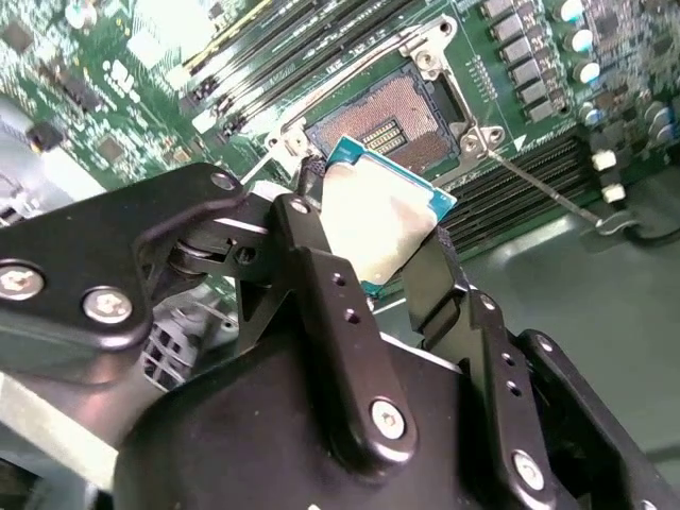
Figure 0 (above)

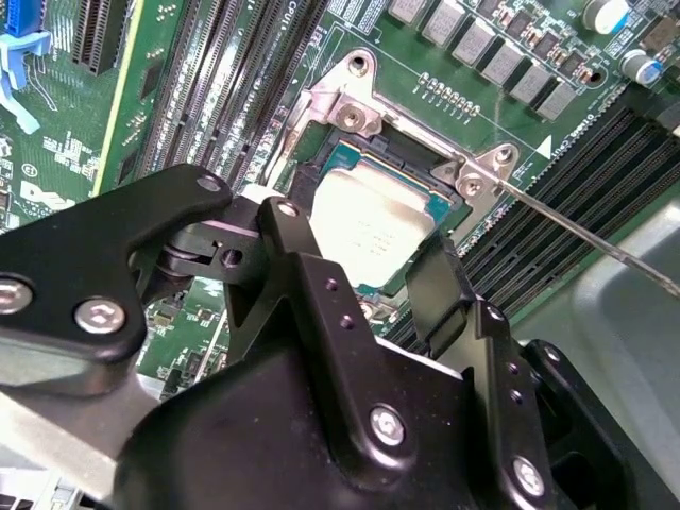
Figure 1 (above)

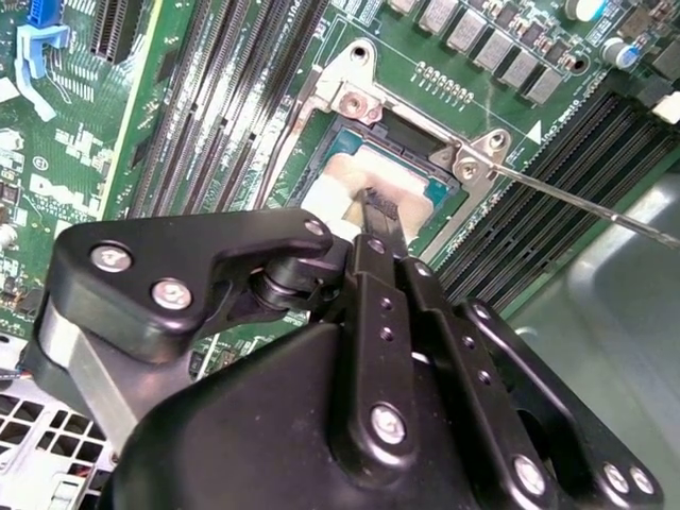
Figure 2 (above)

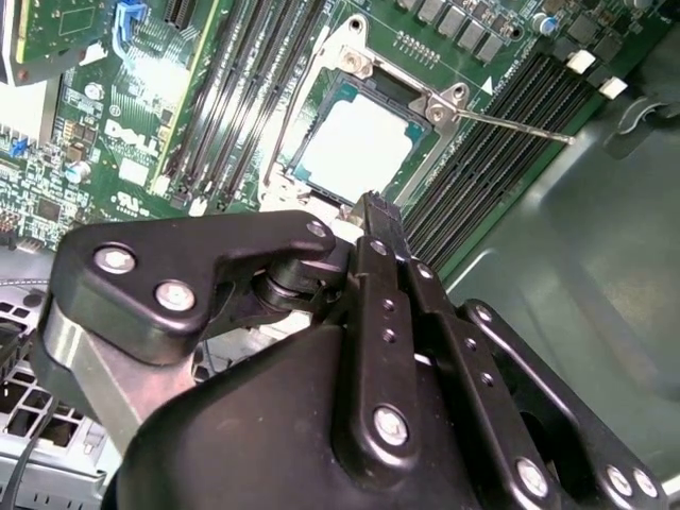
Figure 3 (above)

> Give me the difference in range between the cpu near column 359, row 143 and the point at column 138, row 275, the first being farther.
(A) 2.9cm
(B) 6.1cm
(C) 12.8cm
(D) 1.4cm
(C) 12.8cm
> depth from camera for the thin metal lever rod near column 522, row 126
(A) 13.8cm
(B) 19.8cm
(B) 19.8cm
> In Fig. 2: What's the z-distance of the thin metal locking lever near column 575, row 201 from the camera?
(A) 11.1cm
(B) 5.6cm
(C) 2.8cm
(A) 11.1cm
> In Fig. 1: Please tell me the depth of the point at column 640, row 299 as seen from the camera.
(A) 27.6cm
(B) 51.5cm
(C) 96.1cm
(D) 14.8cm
(D) 14.8cm
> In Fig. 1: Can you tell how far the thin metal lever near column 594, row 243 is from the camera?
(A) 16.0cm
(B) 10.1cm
(B) 10.1cm
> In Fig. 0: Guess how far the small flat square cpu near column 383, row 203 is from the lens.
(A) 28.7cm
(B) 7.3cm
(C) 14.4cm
(C) 14.4cm
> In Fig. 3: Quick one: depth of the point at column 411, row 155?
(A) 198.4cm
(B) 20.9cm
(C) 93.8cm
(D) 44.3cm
(B) 20.9cm
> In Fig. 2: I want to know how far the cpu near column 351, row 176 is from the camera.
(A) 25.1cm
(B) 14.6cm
(B) 14.6cm
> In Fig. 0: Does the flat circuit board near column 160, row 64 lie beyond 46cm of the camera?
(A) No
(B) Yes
(A) No
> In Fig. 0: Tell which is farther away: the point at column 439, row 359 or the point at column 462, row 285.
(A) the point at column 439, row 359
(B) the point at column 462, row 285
(B) the point at column 462, row 285
